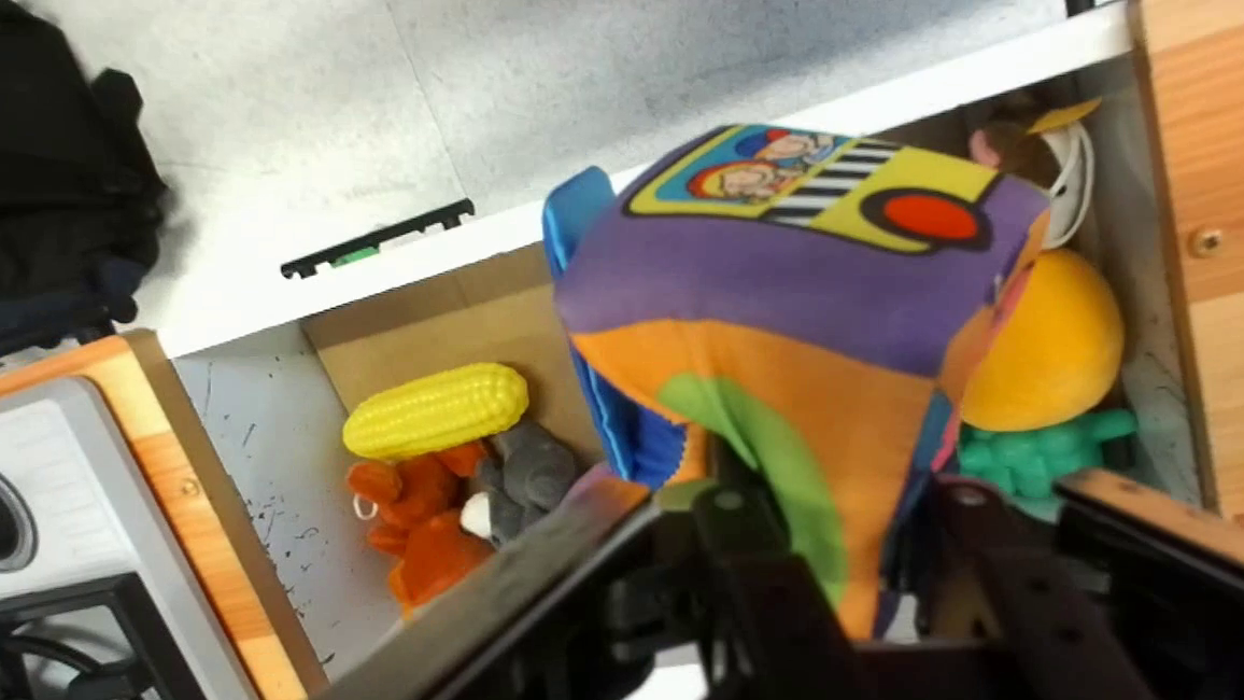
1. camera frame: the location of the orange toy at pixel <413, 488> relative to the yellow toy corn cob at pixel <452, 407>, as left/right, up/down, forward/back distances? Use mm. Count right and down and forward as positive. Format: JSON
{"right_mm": -21, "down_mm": 36, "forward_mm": 14}
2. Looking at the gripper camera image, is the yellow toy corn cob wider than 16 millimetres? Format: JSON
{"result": true}
